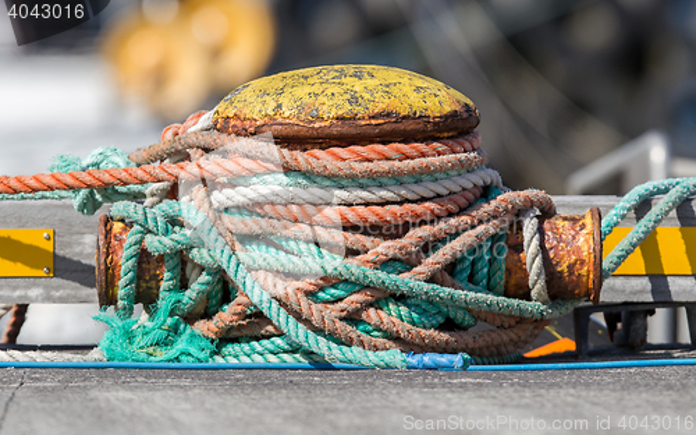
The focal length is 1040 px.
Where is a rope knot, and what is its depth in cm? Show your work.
Pixel: (98, 162)
Edge pixels: (50, 165), (144, 190)
Apparent size = √((144 − 50)² + (190 − 165)²) = 97 px
Physical size ≈ 12.1 cm
Distance from the camera = focal length × physical size / apparent size = 1040 × 12.1 / 97 = 129.7 cm
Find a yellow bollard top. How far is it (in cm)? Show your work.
Pixel: (347, 108)
Edge pixels: (216, 108), (475, 108)
Apparent size = 475 − 216 = 259 px
Physical size ≈ 29.3 cm
Distance from the camera = focal length × physical size / apparent size = 1040 × 29.3 / 259 = 117.7 cm
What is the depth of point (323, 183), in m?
1.158
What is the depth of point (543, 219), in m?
1.245
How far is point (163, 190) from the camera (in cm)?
125.5
